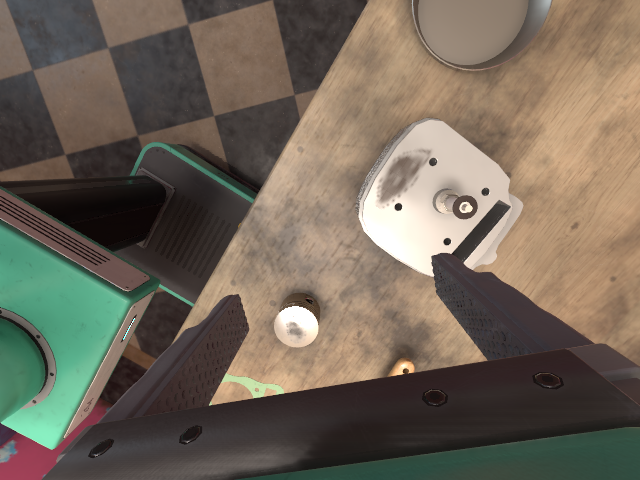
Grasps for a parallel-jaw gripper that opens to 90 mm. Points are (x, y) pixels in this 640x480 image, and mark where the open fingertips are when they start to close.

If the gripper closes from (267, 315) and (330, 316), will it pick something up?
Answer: Yes

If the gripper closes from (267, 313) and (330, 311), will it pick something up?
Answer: Yes

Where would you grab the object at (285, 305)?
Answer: [[270, 309], [327, 323]]

